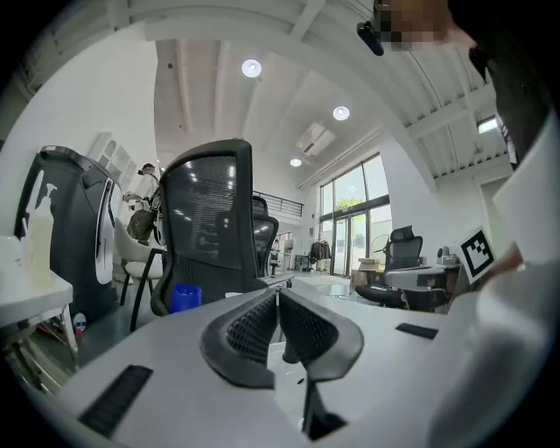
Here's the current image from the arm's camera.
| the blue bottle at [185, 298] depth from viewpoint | 171 millimetres. |
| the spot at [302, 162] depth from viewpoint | 6026 millimetres. |
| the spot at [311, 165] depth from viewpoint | 6063 millimetres. |
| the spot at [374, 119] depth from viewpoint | 3054 millimetres. |
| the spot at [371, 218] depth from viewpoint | 3758 millimetres. |
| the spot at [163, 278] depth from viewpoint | 428 millimetres. |
